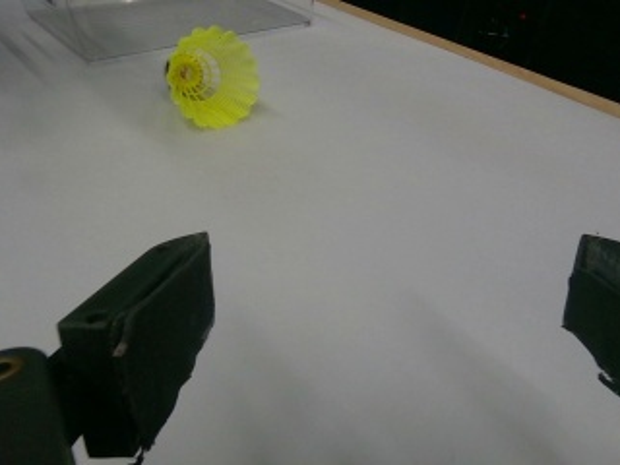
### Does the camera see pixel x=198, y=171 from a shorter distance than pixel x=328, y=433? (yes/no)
No.

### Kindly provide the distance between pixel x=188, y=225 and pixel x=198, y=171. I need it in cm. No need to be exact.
About 5 centimeters.

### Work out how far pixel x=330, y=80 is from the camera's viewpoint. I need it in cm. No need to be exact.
About 37 centimeters.

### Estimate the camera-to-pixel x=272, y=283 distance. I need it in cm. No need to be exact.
About 20 centimeters.

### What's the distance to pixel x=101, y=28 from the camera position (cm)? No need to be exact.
About 43 centimeters.

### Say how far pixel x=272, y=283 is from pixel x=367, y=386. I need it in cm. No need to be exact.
About 6 centimeters.

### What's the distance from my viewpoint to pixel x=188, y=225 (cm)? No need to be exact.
About 22 centimeters.

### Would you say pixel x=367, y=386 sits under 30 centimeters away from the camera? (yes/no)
Yes.

